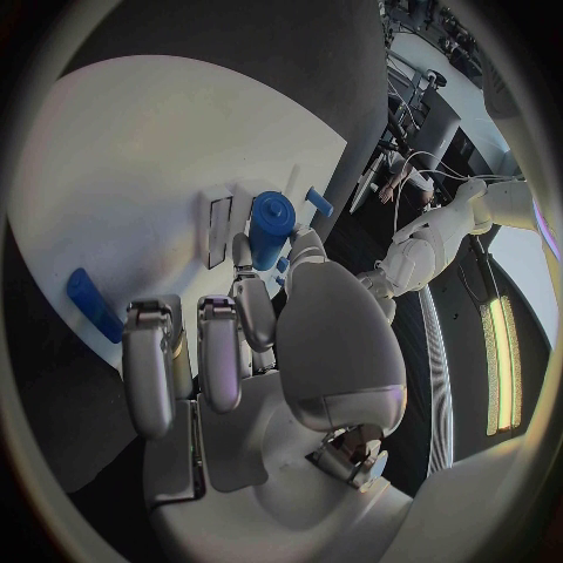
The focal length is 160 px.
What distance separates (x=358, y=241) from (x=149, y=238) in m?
2.375

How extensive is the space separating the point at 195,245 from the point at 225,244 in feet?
0.084

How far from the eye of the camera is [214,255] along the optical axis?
0.404ft

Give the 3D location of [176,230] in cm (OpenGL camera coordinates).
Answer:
(-6.8, 2.8, -9.3)

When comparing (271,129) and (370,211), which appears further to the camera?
(370,211)

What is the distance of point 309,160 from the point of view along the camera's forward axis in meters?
0.173

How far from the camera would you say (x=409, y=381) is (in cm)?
113.5

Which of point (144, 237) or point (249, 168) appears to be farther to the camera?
point (249, 168)

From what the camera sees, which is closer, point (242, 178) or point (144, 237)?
point (144, 237)

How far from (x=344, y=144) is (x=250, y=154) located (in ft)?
0.742

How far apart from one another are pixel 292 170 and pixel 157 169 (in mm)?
139

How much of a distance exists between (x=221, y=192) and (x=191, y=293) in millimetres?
89

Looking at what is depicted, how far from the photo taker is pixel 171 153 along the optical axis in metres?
0.061

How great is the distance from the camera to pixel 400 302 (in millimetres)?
1817

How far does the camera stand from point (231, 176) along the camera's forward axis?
10.5 centimetres

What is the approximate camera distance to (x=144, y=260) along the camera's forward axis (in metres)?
0.082

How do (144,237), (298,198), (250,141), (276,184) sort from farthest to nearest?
(298,198)
(276,184)
(250,141)
(144,237)

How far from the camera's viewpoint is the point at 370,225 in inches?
90.57

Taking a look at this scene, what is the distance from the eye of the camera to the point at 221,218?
105mm

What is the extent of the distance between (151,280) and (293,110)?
160mm

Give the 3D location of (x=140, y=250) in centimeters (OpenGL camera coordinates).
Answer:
(-8.5, 1.5, -7.5)

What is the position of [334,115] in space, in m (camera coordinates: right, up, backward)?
(0.076, 0.175, -0.155)

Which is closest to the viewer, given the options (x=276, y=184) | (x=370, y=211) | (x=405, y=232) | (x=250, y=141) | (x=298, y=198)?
(x=250, y=141)
